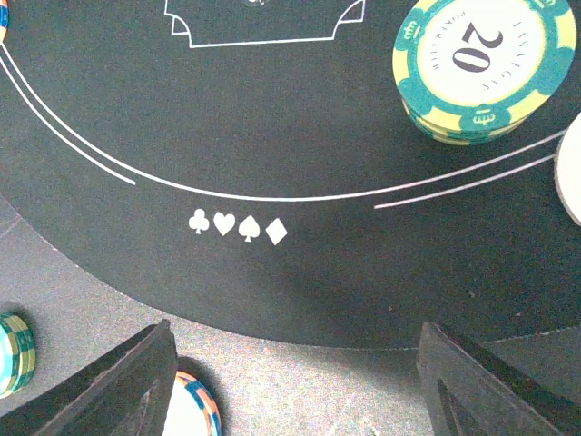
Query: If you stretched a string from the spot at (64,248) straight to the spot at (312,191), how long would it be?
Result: about 120 millimetres
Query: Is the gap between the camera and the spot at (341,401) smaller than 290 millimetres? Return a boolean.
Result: true
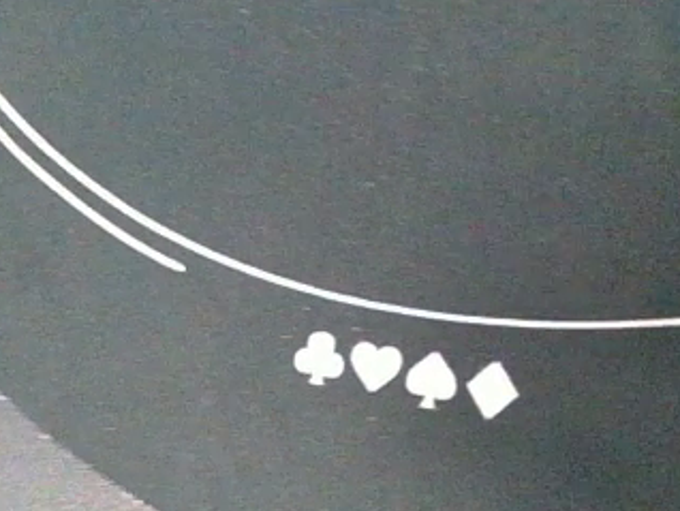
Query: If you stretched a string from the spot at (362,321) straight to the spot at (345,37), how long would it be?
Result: about 53 millimetres
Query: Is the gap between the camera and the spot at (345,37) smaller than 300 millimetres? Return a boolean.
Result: true
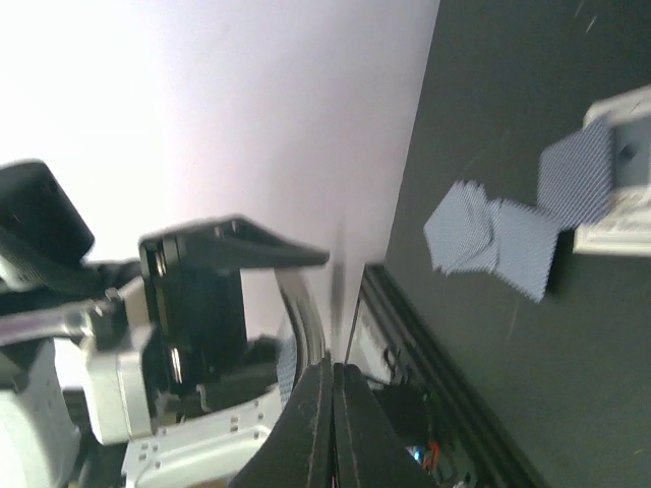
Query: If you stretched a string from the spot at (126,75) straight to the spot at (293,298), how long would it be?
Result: about 478 millimetres
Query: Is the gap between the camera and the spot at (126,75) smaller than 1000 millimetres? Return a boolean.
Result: true
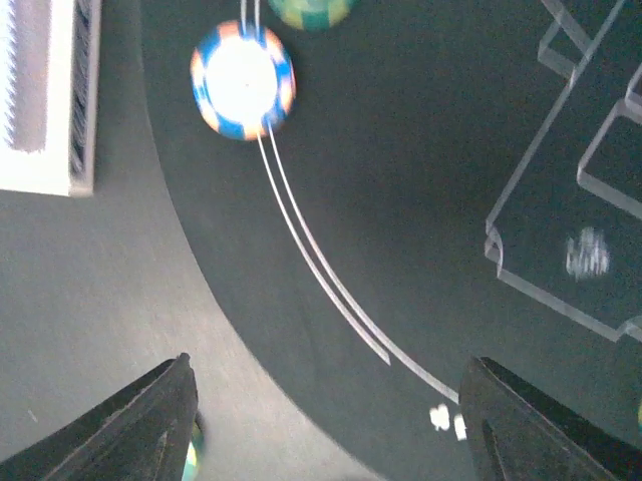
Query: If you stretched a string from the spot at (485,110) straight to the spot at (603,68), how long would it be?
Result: about 48 millimetres
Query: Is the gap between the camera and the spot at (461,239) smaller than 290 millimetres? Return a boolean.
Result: true
